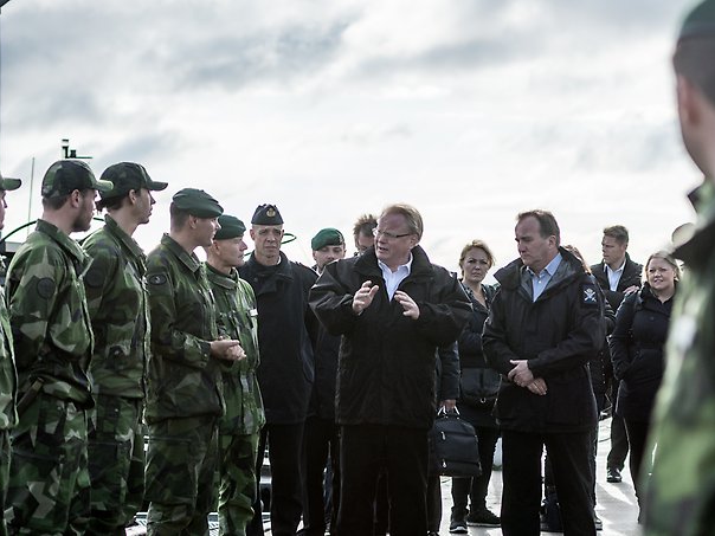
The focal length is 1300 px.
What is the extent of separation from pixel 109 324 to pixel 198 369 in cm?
78

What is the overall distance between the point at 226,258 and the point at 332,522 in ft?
7.73

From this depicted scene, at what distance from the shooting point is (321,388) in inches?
378

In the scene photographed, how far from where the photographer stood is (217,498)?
7.97 meters

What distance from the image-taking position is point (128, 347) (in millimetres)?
7069

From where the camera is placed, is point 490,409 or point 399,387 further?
point 490,409

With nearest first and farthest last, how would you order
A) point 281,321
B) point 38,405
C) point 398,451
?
point 38,405
point 398,451
point 281,321

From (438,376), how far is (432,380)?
113 centimetres

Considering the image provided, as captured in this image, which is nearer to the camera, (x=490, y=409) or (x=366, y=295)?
(x=366, y=295)

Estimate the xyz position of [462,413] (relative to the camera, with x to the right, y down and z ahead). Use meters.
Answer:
(0.85, 1.18, 10.52)

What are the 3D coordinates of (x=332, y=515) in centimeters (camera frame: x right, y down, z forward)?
(-19, 188, 984)

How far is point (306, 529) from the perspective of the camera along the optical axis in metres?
9.67

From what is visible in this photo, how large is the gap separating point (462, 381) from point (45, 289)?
480 cm

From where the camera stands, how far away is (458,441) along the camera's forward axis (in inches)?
329

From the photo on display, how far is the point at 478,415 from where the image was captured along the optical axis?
34.3ft

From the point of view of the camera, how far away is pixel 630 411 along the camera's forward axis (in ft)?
31.1

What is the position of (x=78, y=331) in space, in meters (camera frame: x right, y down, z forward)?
(-1.40, 0.32, 6.52)

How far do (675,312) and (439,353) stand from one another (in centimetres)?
698

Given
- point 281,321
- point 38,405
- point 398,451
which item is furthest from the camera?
point 281,321

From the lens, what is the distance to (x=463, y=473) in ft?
27.4

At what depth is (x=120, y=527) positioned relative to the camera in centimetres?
707

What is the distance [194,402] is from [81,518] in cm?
110

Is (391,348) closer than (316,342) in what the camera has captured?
Yes
